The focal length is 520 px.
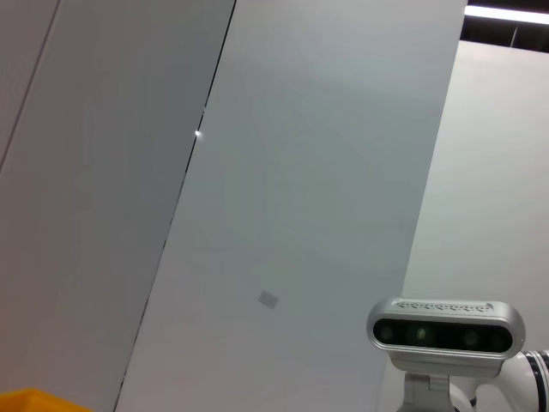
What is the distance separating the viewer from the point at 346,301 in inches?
32.58

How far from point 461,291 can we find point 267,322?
5.345 ft

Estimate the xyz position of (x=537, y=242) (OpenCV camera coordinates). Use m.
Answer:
(1.115, 0.141, 2.194)

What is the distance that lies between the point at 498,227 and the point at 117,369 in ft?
6.085

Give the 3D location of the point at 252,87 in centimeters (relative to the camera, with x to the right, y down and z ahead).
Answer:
(-2.9, -21.4, 92.3)

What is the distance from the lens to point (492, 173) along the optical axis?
7.423 feet

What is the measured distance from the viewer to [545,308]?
85.80 inches

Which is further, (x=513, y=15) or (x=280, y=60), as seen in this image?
(x=513, y=15)

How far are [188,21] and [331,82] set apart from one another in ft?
0.849

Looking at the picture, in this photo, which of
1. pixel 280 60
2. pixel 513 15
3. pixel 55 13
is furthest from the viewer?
pixel 513 15

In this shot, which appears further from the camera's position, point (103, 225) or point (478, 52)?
point (478, 52)

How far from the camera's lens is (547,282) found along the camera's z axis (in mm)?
2166

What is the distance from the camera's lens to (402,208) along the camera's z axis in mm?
840

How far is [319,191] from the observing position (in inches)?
34.15

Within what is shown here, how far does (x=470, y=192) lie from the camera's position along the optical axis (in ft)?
7.449

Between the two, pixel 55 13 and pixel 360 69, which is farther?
pixel 360 69

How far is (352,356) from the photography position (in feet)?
2.660

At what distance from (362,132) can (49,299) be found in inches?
21.22

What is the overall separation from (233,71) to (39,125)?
459 millimetres

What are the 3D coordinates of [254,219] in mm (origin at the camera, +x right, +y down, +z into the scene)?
(-25, 18, 878)

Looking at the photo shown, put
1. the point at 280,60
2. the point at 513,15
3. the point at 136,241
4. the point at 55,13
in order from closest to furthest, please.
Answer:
the point at 55,13, the point at 136,241, the point at 280,60, the point at 513,15

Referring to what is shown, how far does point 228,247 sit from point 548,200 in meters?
1.820

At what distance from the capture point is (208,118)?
92.5 centimetres
